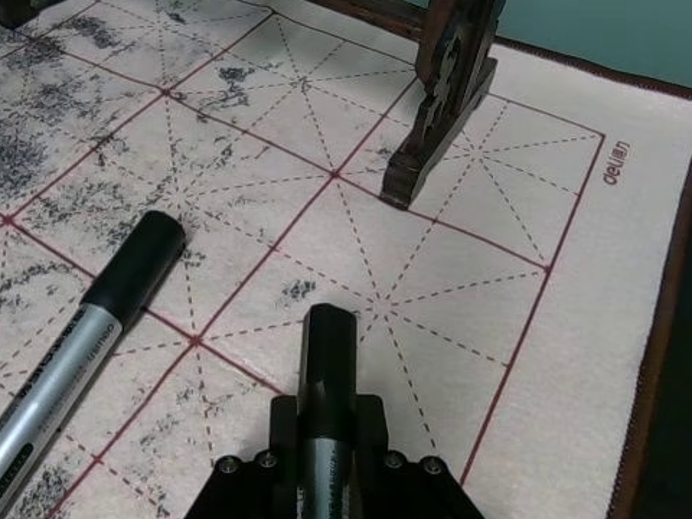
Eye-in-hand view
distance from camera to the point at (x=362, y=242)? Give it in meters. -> 0.23 meters.
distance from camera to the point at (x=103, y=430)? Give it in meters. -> 0.18 meters.
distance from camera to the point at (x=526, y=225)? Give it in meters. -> 0.24 meters.
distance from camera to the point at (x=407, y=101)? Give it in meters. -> 0.29 meters.
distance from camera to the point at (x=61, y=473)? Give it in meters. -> 0.17 meters.
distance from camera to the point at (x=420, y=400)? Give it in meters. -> 0.19 meters.
